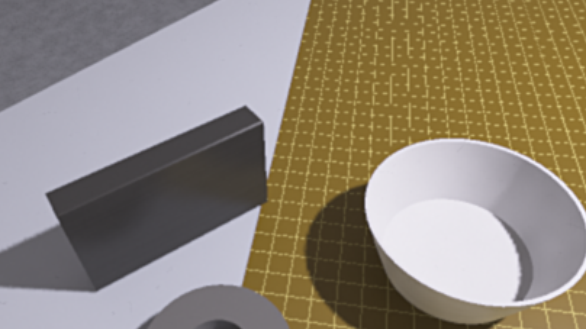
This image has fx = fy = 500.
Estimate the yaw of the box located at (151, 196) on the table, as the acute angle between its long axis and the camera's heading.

Around 54°.

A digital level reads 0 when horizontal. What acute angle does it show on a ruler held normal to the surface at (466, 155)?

Around 17°.

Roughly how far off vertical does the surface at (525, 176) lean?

Around 17°.

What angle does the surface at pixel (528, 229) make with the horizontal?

Around 71°.

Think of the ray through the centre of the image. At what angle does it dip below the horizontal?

Around 45°.

